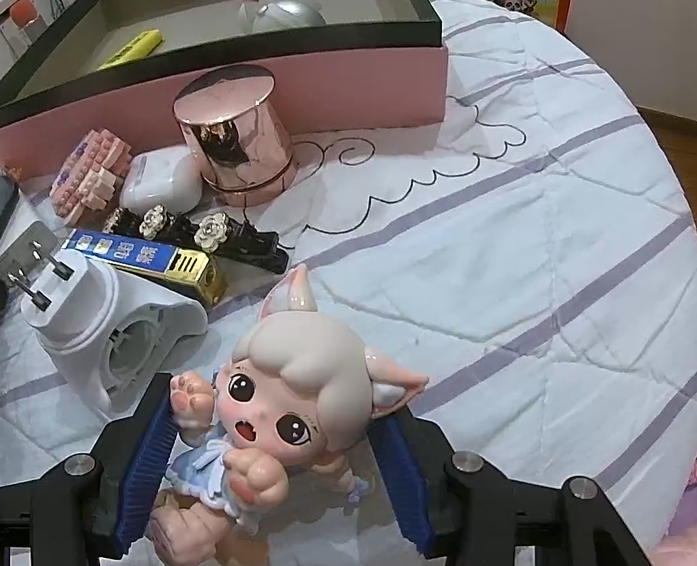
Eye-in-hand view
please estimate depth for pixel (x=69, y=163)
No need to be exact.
19 cm
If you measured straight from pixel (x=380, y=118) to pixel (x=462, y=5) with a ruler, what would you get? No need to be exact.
18 cm
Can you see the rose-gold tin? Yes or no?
yes
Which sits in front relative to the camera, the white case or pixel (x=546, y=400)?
pixel (x=546, y=400)
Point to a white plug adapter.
(x=104, y=316)
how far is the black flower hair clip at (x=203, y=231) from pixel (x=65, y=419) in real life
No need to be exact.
10 cm
